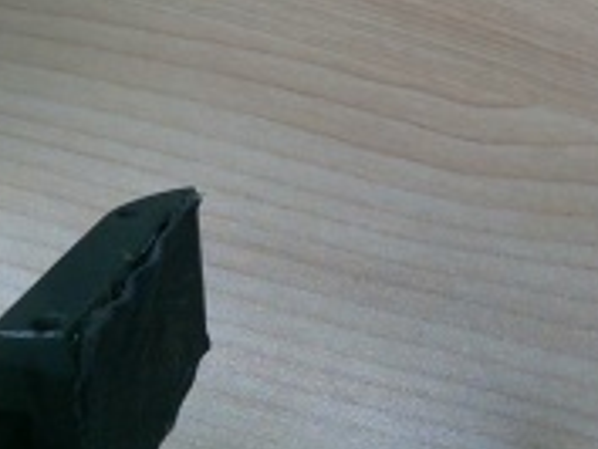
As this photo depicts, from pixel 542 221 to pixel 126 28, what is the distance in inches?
4.18

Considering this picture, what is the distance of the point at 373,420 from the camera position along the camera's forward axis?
0.13 meters

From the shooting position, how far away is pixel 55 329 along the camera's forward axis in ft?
0.22

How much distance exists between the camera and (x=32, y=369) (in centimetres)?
6.7

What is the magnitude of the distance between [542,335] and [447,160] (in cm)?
4.3

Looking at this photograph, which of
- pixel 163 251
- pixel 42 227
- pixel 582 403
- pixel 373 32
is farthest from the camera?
pixel 373 32

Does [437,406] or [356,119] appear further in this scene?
[356,119]

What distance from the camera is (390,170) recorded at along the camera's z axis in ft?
0.52

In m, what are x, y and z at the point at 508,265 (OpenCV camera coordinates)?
(0.043, 0.008, 0.146)

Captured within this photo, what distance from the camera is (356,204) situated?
0.15m

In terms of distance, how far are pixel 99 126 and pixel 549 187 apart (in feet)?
0.32

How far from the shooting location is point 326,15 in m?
0.18

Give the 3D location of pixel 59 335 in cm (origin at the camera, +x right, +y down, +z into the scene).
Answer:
(-2.0, 0.9, 6.6)

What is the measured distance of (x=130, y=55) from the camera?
0.572 ft

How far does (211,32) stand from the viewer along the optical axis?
0.580ft

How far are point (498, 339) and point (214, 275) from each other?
0.06 metres

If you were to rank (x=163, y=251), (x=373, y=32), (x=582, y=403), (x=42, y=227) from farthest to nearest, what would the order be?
(x=373, y=32)
(x=42, y=227)
(x=582, y=403)
(x=163, y=251)

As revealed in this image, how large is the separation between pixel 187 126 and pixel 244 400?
0.06m

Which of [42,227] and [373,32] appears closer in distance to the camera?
[42,227]

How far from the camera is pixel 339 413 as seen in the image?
135 millimetres

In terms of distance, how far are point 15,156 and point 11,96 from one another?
0.02 meters

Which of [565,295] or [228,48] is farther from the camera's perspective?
[228,48]

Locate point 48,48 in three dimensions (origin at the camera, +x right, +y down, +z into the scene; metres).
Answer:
(-0.057, -0.041, 0.176)
